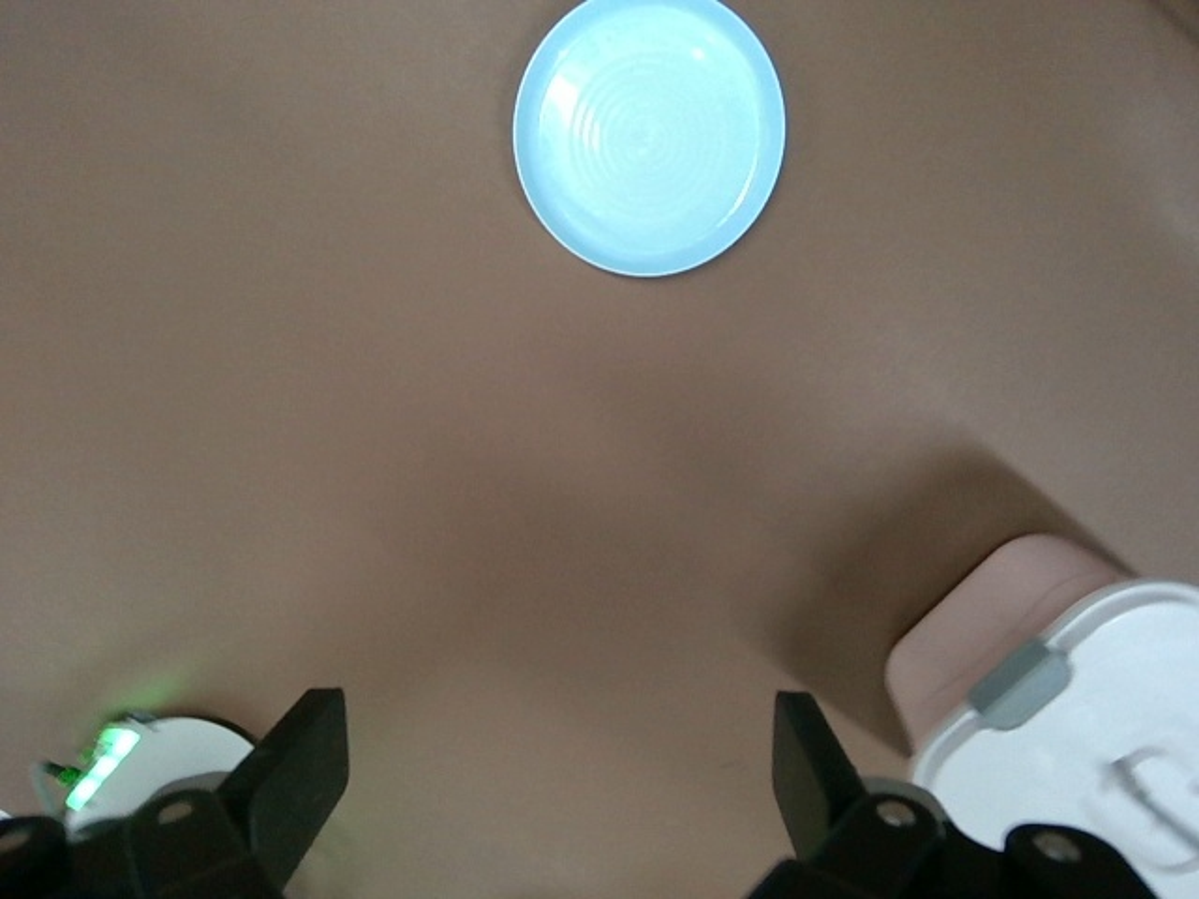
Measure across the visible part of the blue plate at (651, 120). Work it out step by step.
True size ~ 18.6 cm
Edge pixels: (514, 138), (784, 138)
Apparent size = 784 - 514 = 270 px
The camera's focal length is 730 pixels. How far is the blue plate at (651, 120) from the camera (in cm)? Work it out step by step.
Distance = focal length * true size / apparent size = 730 * 18.6 / 270 = 50.3 cm
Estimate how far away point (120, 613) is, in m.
0.641
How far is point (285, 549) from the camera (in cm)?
61.9
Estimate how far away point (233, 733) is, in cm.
67.7
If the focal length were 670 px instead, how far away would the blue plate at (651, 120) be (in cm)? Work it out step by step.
Distance = focal length * true size / apparent size = 670 * 18.6 / 270 = 46.2 cm
